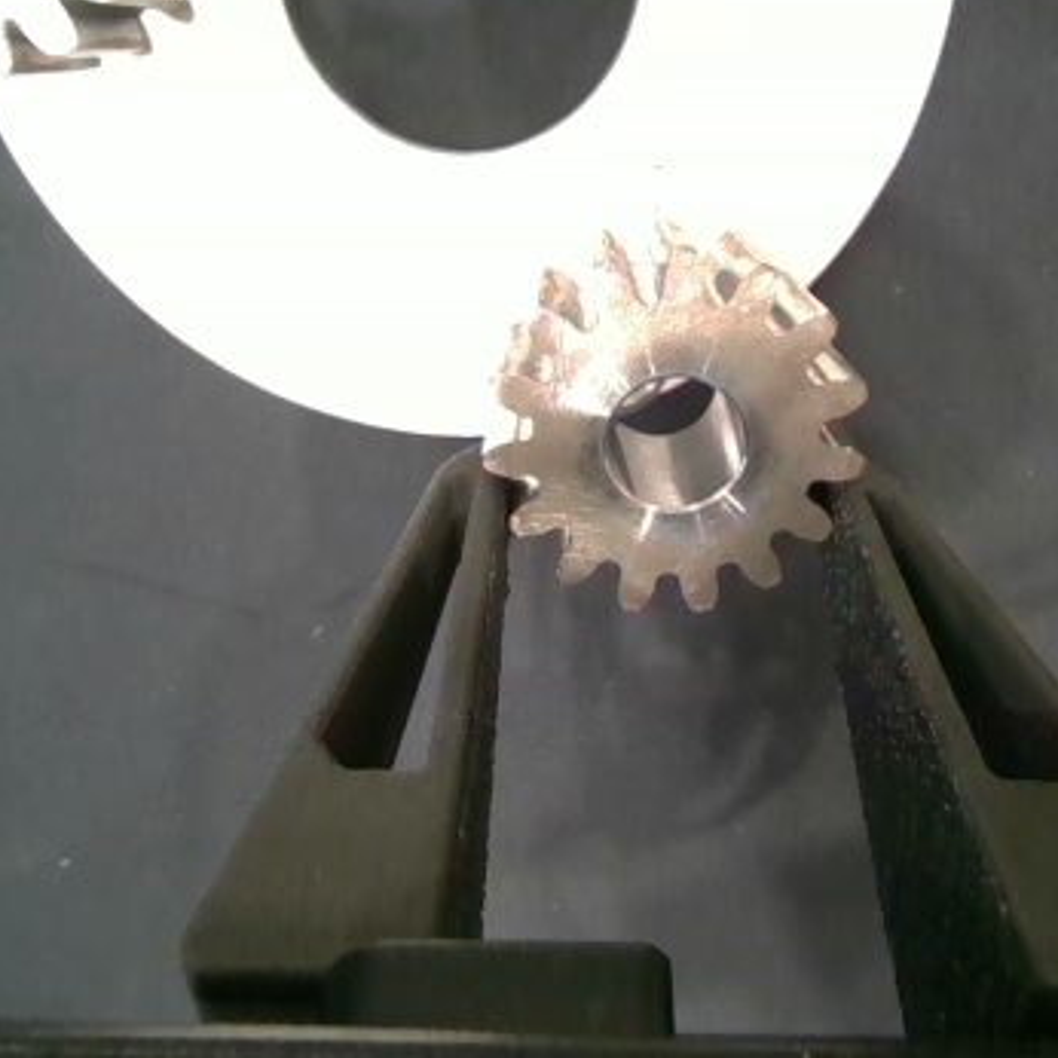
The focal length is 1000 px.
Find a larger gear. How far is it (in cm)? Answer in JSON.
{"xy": [643, 451], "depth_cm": 12.2}
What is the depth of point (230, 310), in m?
0.15
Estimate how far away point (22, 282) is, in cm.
15.7
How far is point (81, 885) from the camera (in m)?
0.21
